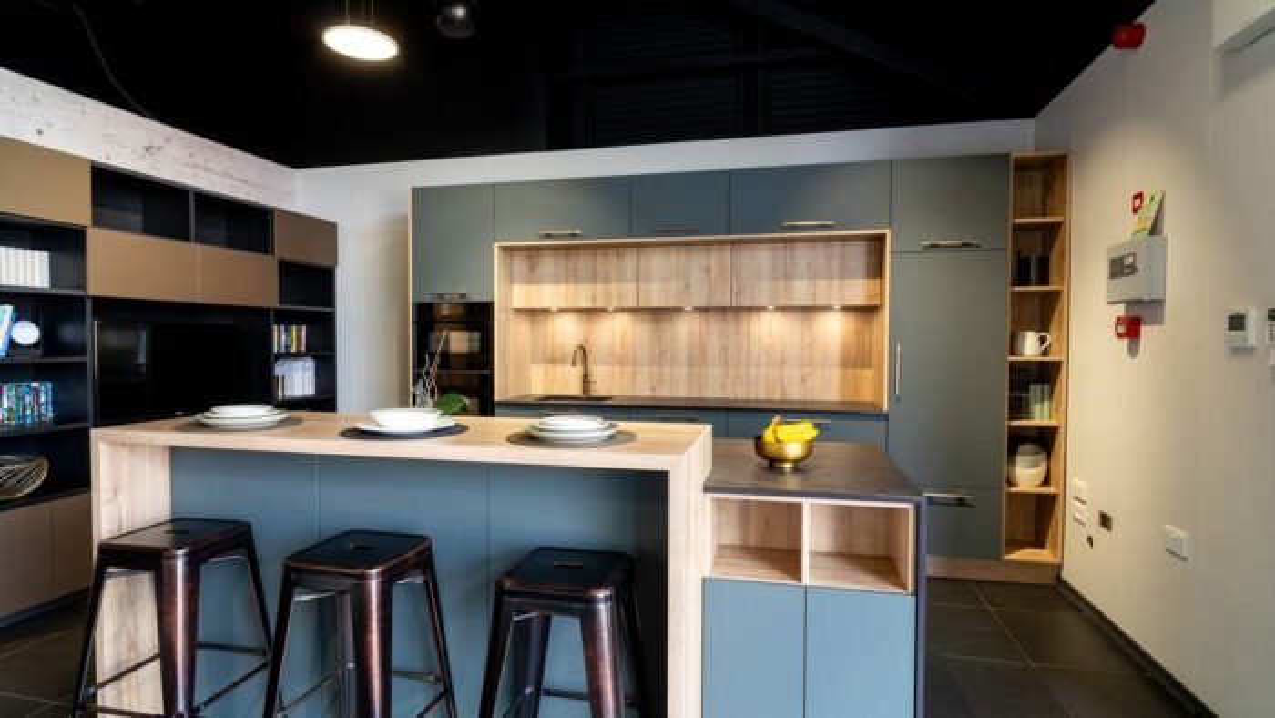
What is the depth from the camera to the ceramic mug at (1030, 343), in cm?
360.7
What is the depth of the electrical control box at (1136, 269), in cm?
260.2
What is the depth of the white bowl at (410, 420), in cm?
186.9
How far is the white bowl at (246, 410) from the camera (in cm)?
201.8
